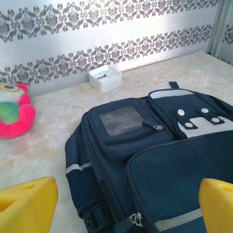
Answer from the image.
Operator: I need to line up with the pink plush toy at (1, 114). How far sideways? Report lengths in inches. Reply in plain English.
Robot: The lateral offset of the pink plush toy at (1, 114) from the gripper fingertips is 11.4 in left.
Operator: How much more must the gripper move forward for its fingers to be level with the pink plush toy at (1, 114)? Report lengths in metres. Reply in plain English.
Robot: The axial distance from the jaws to the pink plush toy at (1, 114) is 0.320 m.
